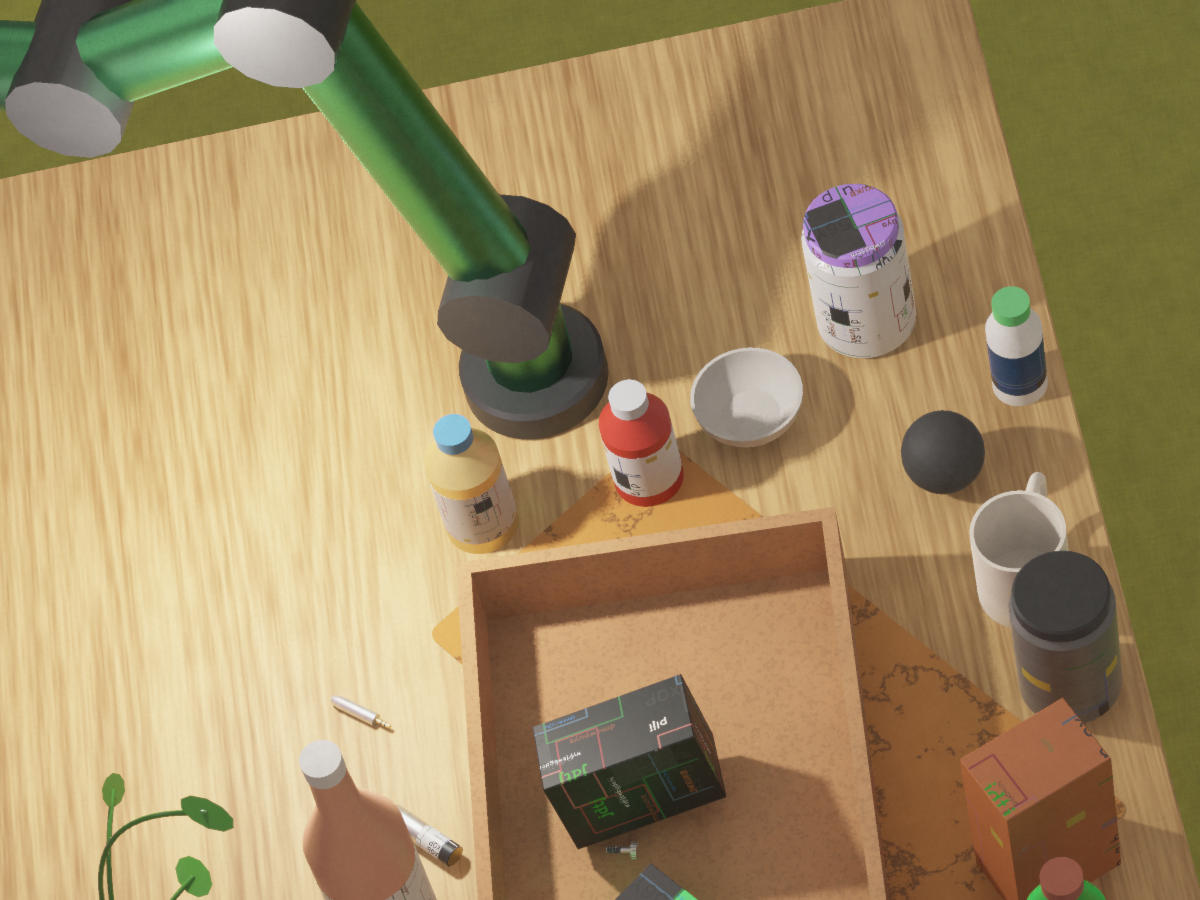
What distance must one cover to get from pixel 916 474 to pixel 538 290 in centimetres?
33.2

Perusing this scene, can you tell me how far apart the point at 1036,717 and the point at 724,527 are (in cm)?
34.7

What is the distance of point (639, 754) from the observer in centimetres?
293.9

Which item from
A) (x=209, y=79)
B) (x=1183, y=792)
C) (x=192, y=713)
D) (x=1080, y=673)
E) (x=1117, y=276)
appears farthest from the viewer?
(x=209, y=79)

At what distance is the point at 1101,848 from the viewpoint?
2.90m

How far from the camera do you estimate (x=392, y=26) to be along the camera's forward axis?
4.39 metres

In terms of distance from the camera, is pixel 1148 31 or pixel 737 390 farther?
pixel 1148 31

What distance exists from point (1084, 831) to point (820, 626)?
12.55 inches

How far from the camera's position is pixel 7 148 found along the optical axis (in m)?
4.38

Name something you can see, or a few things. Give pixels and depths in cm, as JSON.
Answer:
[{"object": "box", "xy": [1041, 801], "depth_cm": 279.8}]

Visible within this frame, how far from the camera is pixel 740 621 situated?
10.189 feet

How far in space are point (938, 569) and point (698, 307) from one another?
333 millimetres

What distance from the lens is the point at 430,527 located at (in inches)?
126.20

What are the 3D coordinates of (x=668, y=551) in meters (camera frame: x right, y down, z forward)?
(0.054, 0.079, 3.080)

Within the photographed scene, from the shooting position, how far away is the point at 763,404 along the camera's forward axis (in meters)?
3.22

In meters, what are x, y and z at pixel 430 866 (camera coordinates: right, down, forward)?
(-0.130, 0.320, 3.031)

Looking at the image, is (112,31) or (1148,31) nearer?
(112,31)

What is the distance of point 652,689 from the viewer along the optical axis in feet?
9.77
